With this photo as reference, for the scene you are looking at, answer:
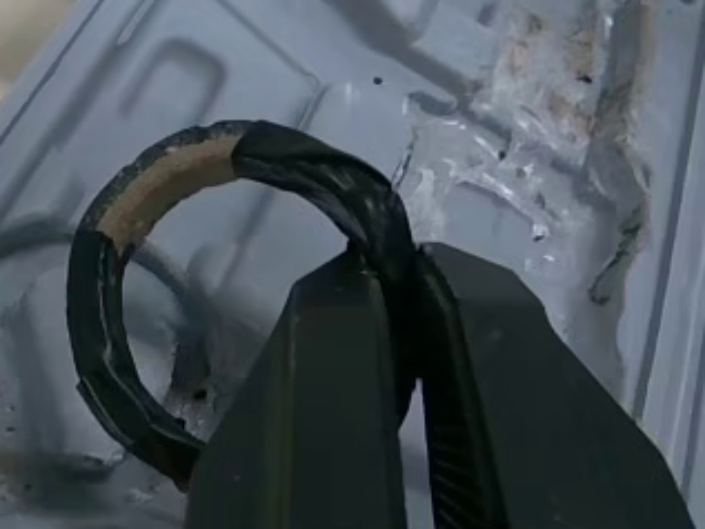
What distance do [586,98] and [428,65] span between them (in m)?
0.041

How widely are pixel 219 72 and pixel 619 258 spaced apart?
0.087 m

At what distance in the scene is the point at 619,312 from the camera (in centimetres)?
16.8

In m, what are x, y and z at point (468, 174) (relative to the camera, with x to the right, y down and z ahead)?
(0.023, -0.018, 0.176)

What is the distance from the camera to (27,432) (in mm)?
128

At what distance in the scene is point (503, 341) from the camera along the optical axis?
76 mm

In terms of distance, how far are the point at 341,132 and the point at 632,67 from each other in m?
0.074

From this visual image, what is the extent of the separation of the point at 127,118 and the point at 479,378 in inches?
3.99

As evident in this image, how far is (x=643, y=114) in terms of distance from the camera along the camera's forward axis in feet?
0.612

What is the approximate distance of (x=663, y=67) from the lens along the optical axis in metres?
0.193

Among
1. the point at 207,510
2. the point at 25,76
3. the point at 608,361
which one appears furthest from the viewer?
the point at 608,361

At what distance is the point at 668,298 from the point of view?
17.1cm

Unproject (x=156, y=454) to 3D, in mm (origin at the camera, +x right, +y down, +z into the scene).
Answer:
(-22, 21, 98)

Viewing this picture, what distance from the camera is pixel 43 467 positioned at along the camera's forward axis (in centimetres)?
12.7

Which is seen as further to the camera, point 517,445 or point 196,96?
point 196,96

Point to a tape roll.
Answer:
(98,370)

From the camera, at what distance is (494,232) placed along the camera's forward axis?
174 millimetres

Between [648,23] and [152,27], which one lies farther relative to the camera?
[648,23]
